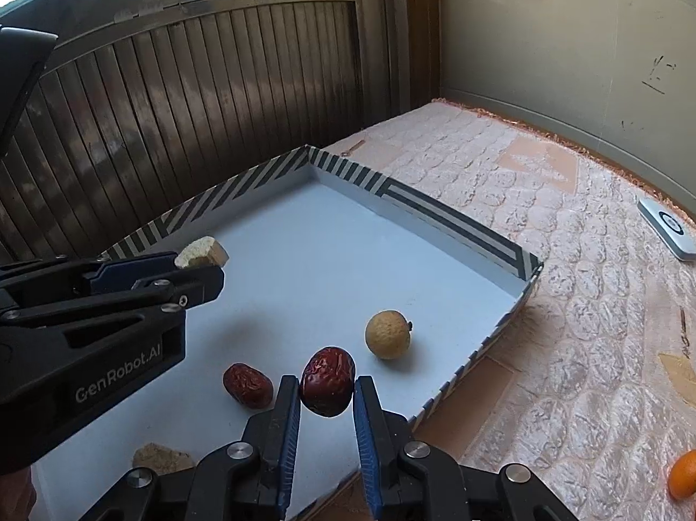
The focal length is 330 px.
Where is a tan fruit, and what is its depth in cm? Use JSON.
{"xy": [387, 332], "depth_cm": 15.7}
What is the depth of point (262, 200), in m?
0.279
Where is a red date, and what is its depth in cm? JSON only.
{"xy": [243, 383], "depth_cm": 15.5}
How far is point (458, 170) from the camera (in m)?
0.301
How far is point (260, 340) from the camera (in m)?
0.189
